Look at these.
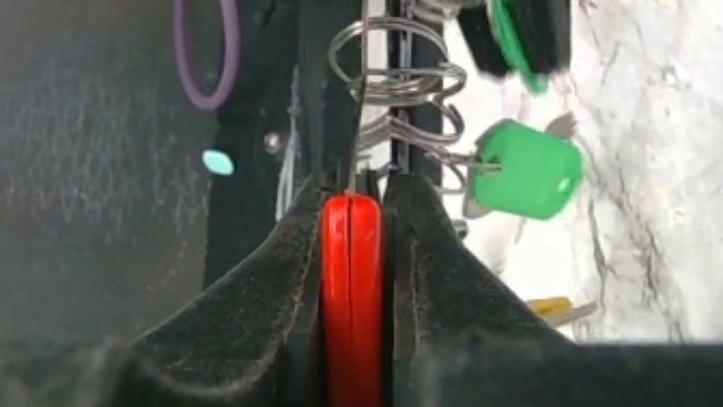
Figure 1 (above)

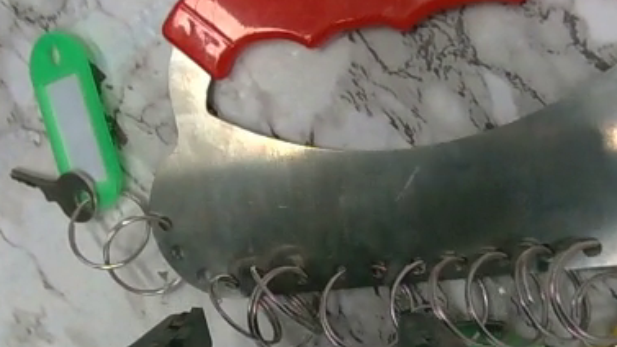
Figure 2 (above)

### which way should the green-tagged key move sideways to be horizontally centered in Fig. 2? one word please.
right

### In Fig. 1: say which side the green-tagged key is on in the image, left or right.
right

